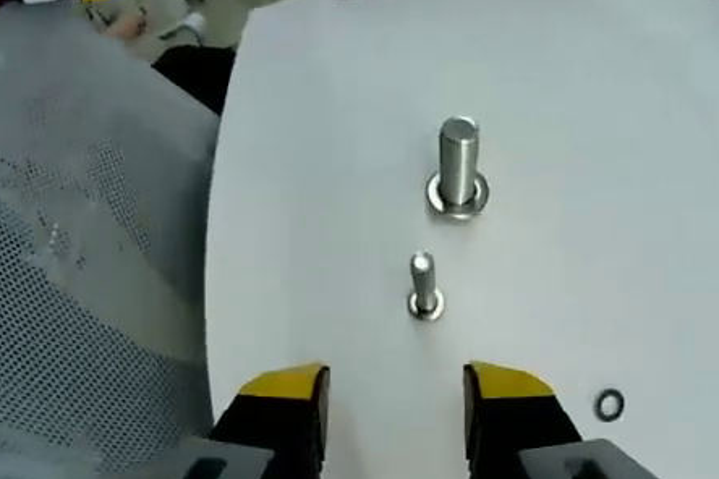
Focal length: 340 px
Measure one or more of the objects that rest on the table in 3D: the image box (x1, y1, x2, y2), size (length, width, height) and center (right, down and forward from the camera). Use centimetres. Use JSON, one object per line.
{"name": "silver metal bolt", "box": [408, 252, 444, 322], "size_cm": [1.7, 1.1, 5.9], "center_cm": [2.9, 2.4, 15.3]}
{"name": "silver metal bolt", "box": [426, 117, 489, 220], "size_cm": [3.3, 2.5, 6.7], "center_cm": [5.1, -3.1, 17.3]}

